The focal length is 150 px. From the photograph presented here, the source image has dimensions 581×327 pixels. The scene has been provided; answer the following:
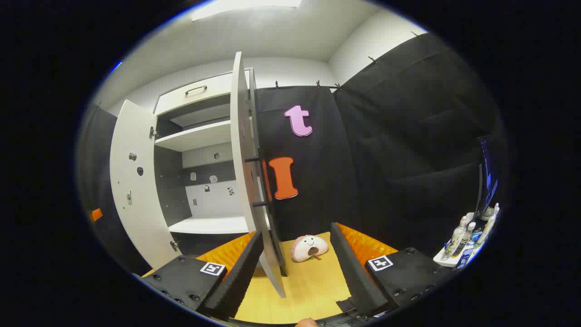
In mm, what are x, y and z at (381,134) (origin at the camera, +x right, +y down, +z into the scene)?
(687, -284, 929)

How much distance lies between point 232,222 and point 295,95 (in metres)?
1.25

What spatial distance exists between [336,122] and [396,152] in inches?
24.10

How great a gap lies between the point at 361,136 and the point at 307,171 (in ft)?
1.88

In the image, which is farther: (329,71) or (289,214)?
(329,71)

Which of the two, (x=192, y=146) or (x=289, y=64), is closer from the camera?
(x=192, y=146)

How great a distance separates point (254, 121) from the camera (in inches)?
21.76

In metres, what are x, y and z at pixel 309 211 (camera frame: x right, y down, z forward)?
(0.143, 0.386, 1.060)

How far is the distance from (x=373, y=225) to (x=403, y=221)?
27.8 centimetres

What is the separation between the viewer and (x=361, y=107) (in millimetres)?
1056

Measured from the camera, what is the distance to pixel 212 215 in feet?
2.26

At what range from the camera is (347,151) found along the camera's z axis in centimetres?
117.9

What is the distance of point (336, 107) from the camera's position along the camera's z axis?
1243 millimetres

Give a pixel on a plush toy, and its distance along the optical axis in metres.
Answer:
[309,247], 0.689 metres

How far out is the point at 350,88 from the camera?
44.59 inches

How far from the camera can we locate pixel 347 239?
10.9cm

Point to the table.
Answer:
(313, 290)

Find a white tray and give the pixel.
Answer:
[442, 260]

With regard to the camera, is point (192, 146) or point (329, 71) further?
point (329, 71)

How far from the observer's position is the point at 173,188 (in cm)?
54.2
